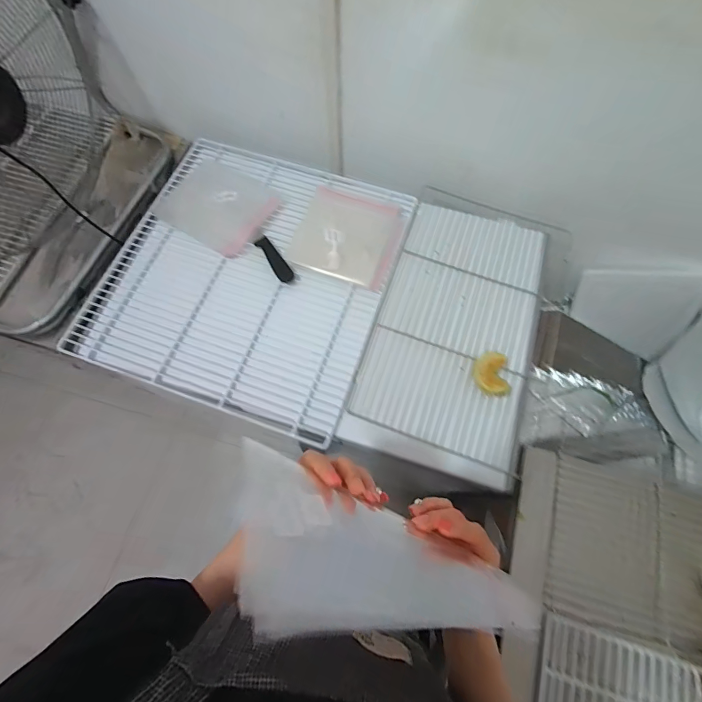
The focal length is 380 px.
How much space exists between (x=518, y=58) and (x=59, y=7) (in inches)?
31.08

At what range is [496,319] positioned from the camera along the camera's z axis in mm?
706

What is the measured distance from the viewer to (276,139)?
846mm

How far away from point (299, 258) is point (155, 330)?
298 mm

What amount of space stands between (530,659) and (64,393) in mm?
1576

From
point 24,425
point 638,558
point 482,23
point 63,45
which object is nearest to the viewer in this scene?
point 482,23

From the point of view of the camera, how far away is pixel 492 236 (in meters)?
0.770

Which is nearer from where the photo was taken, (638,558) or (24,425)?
(638,558)

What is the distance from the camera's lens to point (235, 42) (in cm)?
70.6

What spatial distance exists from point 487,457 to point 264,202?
64.6cm

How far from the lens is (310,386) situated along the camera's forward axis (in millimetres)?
654

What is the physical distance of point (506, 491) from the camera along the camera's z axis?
60.5 cm

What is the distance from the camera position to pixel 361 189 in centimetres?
81.2

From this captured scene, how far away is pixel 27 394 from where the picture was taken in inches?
55.96

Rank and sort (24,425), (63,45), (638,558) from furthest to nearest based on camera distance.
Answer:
(24,425) → (63,45) → (638,558)

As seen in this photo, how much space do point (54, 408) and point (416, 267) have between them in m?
1.414

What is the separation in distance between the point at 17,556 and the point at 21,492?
0.709ft

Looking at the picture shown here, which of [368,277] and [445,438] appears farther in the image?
[368,277]

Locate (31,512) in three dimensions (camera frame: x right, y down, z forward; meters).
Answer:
(-1.082, 0.547, 1.272)

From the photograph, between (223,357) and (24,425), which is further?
(24,425)

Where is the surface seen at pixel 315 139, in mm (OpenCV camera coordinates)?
(-75, -454, 806)

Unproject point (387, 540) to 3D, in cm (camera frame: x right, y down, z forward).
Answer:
(2.8, 14.7, 29.1)

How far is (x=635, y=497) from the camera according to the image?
0.642 meters
